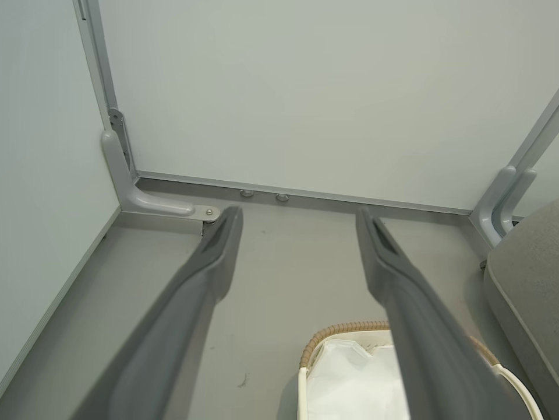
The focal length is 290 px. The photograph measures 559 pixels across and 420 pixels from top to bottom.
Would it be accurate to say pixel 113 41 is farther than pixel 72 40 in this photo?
Yes

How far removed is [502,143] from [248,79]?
2.099 feet

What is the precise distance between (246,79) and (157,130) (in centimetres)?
25.5

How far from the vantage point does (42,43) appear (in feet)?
1.26

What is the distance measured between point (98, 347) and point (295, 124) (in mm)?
606

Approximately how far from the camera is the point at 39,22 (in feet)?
1.22

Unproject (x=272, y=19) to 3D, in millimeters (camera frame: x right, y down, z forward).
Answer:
(-12, -367, 546)

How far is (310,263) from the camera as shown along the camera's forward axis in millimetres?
698

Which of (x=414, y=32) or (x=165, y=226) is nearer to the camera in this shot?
(x=414, y=32)

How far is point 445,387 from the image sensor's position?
0.05 m

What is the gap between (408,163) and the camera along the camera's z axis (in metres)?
0.72

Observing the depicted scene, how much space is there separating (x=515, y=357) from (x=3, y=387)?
88.5cm

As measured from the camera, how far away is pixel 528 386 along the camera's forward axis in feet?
1.58

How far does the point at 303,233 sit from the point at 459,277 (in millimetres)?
431

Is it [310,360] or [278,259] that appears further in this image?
[278,259]

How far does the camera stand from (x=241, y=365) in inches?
19.71

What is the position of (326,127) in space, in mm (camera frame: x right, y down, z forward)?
(114, -197, 673)

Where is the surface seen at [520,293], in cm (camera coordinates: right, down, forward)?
(45.8, 15.8, 49.1)

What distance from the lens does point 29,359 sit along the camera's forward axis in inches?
18.17

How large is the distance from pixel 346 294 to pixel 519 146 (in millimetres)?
579

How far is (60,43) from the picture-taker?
0.42 meters

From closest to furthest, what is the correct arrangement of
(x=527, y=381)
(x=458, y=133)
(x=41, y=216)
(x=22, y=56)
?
(x=22, y=56) < (x=41, y=216) < (x=527, y=381) < (x=458, y=133)

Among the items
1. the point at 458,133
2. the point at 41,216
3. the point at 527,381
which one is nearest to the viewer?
the point at 41,216
